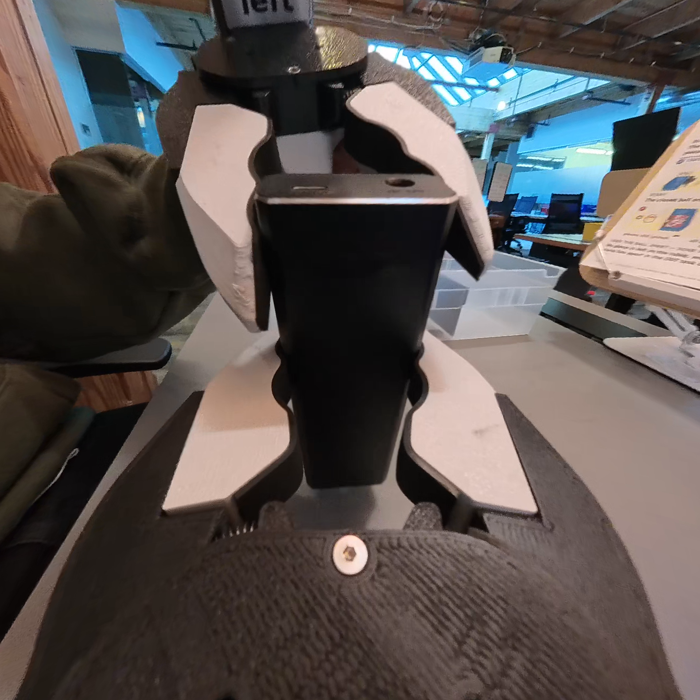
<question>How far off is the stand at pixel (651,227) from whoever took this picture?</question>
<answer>Its depth is about 351mm.</answer>
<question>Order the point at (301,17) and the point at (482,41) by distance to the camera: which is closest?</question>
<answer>That would be the point at (301,17).</answer>
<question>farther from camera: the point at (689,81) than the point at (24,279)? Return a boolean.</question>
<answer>True</answer>
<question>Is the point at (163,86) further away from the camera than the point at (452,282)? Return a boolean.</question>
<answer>True</answer>
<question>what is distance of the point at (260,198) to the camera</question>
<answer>Somewhere near 70mm.</answer>
